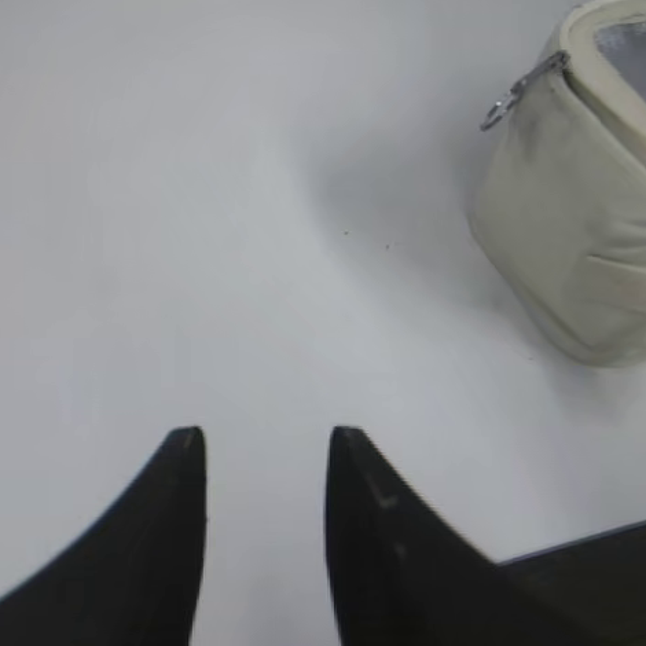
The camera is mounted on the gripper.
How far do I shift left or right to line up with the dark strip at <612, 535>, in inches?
right: 7.0 in

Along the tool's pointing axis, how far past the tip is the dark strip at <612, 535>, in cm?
around 18.1 cm

